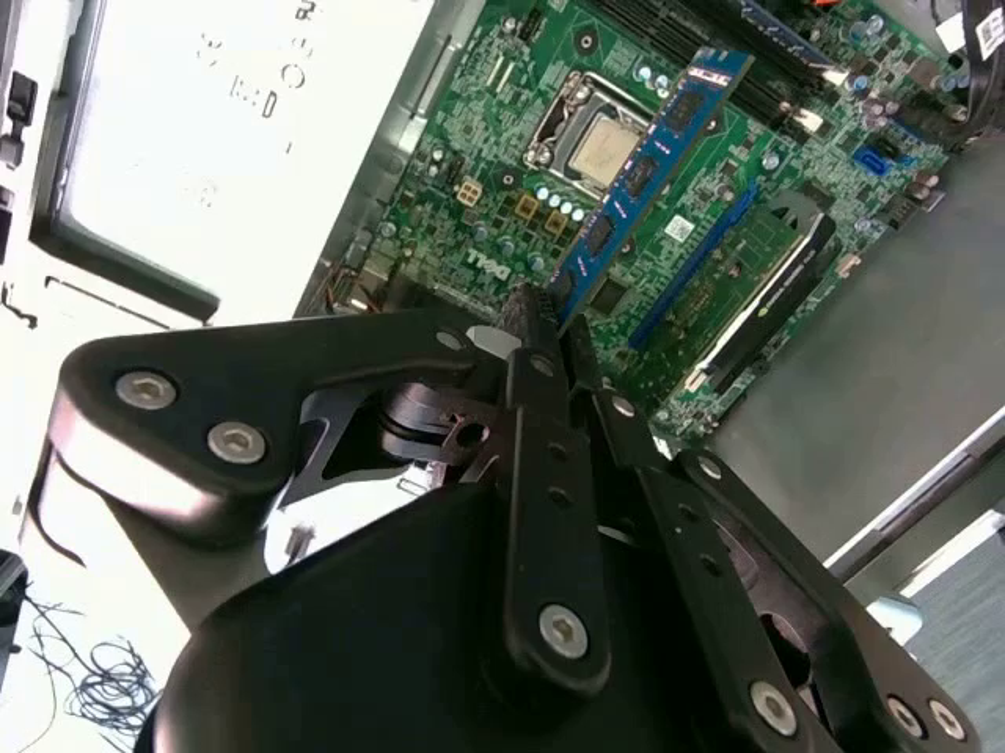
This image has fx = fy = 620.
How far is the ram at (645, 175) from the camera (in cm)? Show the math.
True span: about 6.8 cm
Edge pixels: (565, 298), (728, 50)
Span in the image = sqrt((728 - 565)^2 + (298 - 50)^2) = 297 px
Distance = focal length * true span / span in the image = 620 * 6.8 / 297 = 14.2 cm
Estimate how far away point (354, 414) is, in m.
0.109
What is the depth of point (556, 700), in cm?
6.2
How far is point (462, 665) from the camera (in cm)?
6.5
